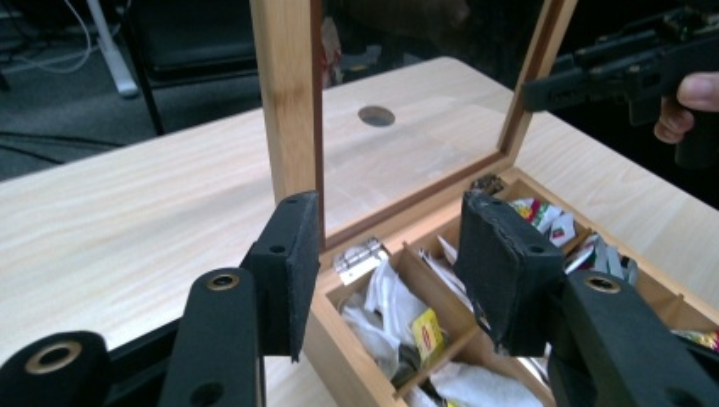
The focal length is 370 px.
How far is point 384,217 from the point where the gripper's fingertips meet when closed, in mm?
137

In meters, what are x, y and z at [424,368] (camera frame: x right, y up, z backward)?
(0.036, -0.091, -0.201)

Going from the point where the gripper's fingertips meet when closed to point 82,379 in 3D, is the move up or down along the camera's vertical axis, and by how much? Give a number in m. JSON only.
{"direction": "down", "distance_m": 0.017}

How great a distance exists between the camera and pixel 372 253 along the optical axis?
0.247 m

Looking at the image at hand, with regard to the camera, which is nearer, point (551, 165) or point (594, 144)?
point (551, 165)

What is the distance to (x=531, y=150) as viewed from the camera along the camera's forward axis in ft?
1.589

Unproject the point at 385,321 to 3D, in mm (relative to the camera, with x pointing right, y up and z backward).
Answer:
(15, -69, -215)

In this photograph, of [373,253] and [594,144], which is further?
[594,144]

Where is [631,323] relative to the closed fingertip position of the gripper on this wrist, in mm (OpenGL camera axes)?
(34, -12, 55)

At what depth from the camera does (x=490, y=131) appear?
0.989ft

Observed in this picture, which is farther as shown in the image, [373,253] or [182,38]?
[182,38]

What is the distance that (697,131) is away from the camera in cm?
24.6

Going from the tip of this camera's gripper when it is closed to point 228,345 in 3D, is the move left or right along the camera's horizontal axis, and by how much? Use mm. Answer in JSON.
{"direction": "left", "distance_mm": 29}

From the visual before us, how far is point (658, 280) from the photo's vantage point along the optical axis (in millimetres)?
262

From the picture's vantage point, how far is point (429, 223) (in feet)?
0.891

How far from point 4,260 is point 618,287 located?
39.6 cm

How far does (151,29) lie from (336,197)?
1092 millimetres

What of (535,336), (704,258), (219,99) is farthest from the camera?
(219,99)

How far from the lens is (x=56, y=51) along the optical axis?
1.672 m

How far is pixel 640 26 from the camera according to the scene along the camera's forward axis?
27.0 centimetres

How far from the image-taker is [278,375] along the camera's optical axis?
256mm

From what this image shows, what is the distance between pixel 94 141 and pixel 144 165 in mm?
1182

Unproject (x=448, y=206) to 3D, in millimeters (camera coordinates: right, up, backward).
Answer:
(69, -2, -287)

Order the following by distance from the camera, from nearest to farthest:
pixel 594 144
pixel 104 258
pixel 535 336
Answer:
pixel 535 336 → pixel 104 258 → pixel 594 144

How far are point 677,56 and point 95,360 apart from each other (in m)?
0.300

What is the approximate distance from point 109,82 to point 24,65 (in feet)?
1.205

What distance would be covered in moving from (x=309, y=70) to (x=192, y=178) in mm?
280
